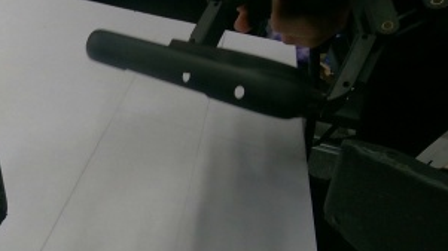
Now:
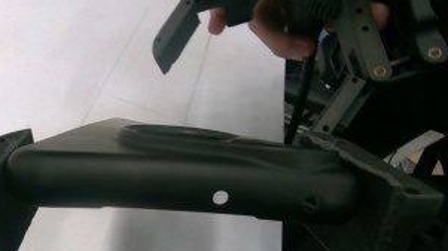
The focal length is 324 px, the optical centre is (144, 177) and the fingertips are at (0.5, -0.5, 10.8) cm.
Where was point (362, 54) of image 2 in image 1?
[371, 12]
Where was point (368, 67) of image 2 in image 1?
[376, 23]
